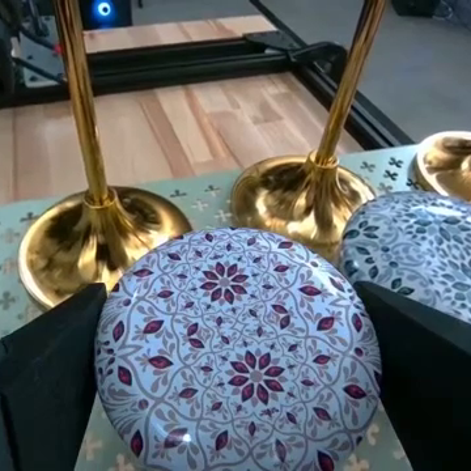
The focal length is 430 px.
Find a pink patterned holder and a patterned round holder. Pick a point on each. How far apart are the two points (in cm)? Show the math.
Pink patterned holder: pixel (241, 364), depth ≈ 8.3 cm
Patterned round holder: pixel (432, 247), depth ≈ 12.3 cm
Difference in the image plane ≈ 6.3 cm
Depth difference = 12.3 − 8.3 = 4.0 cm
Total distance = √(difference in the image plane² + depth difference²) = √(6.3² + 4.0²) = 7.5 cm
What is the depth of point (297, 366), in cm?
8.3
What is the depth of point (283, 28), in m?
2.73
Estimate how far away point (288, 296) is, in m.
0.09
